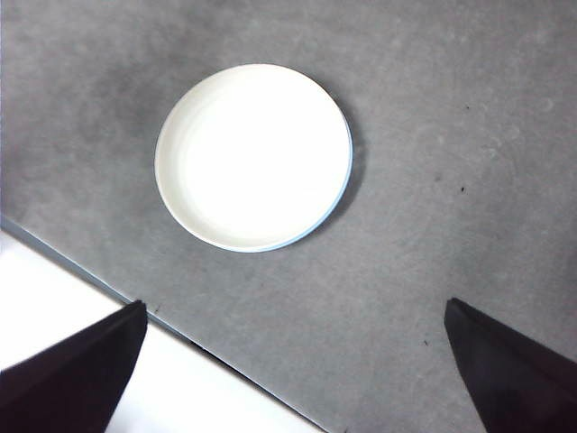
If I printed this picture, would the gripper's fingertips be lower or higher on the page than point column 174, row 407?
In the picture, the gripper's fingertips appear higher than point column 174, row 407.
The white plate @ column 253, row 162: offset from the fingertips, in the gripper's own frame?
It's 4.6 cm left, 3.5 cm down and 32.9 cm forward.
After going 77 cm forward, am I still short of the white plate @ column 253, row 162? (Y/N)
N
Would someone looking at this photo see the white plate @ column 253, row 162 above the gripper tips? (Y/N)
Y.
